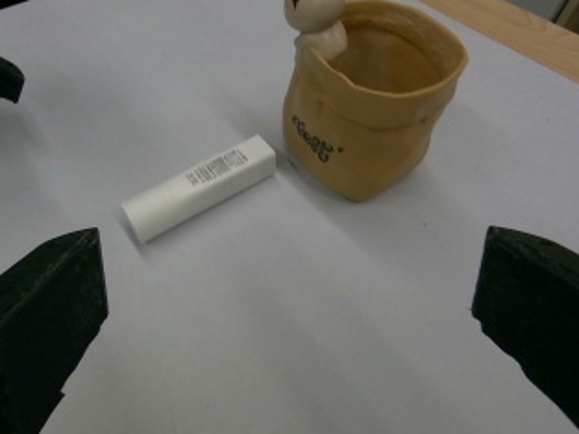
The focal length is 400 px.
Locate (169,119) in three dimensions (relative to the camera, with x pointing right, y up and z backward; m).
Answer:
(-0.082, 0.067, -0.267)

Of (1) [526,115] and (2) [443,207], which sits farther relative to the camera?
(1) [526,115]

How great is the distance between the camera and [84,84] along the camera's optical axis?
11.19 inches

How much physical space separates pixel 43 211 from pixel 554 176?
0.990ft

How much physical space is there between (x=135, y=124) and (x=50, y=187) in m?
0.069

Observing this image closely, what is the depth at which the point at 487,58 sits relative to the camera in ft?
1.029

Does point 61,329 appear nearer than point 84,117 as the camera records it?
Yes

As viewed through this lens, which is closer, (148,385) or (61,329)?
(61,329)

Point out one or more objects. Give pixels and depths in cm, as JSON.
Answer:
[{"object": "tube", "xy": [198, 187], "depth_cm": 21.0}, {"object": "cup", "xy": [370, 109], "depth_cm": 17.9}]

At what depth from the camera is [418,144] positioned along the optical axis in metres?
0.210

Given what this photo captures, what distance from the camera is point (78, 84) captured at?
0.284 metres

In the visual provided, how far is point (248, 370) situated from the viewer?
0.180 meters

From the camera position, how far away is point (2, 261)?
0.663 feet

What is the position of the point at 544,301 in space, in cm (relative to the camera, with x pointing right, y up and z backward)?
(4.7, -1.6, -7.9)

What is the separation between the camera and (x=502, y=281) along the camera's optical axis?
8.7cm

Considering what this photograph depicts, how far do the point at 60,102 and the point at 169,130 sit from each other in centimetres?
8.8

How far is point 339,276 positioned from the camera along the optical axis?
0.208 m

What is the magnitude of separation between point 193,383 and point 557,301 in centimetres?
14.6
